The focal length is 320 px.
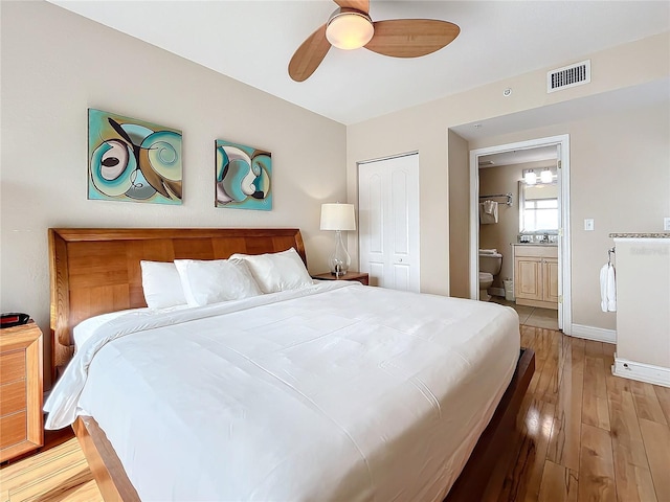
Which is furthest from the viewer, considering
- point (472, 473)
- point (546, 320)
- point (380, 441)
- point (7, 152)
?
point (546, 320)

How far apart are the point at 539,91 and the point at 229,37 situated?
269cm

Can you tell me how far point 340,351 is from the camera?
124 cm

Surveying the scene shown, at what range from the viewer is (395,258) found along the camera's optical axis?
3977mm

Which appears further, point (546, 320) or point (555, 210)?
point (555, 210)

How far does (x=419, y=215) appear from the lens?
372 centimetres

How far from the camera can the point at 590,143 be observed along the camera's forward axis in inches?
128

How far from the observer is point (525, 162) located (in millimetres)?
5188

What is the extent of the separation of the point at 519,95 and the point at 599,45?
2.00 feet

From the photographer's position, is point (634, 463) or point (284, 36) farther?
point (284, 36)

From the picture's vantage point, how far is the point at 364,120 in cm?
411

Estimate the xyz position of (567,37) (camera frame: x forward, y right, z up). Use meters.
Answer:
(2.39, 1.76, 1.62)

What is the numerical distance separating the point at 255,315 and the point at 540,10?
2.69m

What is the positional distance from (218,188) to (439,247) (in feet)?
7.85

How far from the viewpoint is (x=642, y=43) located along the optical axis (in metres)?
2.44

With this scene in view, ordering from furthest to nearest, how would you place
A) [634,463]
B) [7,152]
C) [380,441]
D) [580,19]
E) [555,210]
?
[555,210] > [580,19] > [7,152] > [634,463] > [380,441]

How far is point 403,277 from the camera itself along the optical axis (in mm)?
3912

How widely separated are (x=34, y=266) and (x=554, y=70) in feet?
13.8

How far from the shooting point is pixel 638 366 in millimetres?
2426

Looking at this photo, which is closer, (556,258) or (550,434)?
(550,434)

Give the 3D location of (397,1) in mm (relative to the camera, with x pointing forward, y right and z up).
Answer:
(2029, 400, 1602)

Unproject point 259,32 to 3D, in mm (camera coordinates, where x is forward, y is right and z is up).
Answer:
(2309, -554, 1594)

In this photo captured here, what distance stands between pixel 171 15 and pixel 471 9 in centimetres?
201
